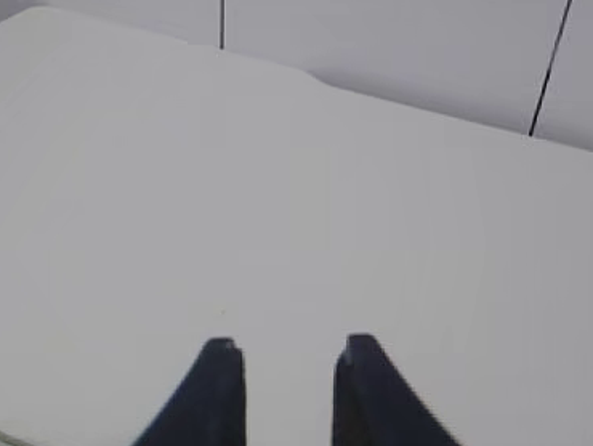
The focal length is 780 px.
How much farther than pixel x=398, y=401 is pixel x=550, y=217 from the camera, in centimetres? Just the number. 66.3
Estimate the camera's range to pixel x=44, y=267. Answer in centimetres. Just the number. 65.9
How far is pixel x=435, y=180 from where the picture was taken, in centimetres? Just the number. 79.9
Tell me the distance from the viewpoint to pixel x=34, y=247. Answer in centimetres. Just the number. 67.9
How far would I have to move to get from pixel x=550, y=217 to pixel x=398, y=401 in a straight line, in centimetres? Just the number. 70.2
